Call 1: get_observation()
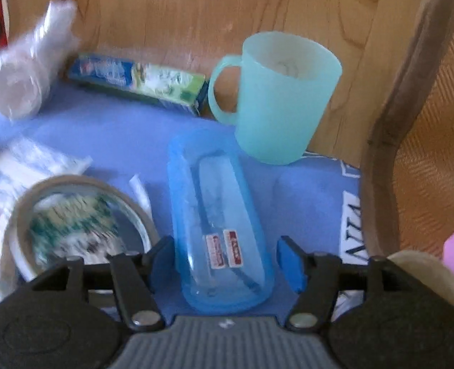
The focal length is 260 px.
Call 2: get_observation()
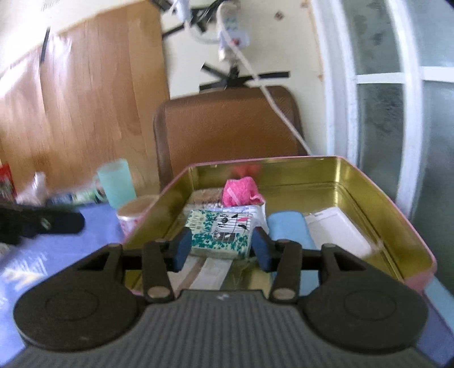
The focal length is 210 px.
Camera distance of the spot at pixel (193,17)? 41.0 centimetres
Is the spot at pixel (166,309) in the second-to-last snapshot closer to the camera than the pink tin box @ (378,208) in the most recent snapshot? yes
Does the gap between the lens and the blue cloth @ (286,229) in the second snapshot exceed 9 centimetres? yes
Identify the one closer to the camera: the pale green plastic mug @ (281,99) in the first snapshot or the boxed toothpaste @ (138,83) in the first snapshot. the pale green plastic mug
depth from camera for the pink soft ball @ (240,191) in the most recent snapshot 31.6 centimetres
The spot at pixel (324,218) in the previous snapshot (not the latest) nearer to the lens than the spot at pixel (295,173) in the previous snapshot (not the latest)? yes
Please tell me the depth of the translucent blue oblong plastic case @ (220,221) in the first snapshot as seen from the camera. 19.7 centimetres
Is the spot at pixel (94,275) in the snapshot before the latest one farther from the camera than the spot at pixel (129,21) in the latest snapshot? no
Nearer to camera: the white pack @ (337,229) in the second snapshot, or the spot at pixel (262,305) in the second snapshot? the spot at pixel (262,305) in the second snapshot
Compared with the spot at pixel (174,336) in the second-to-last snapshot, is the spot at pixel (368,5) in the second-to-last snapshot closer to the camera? no
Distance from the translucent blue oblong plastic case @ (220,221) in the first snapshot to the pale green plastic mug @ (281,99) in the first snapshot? 10.8 centimetres
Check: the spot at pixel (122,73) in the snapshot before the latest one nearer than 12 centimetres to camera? no
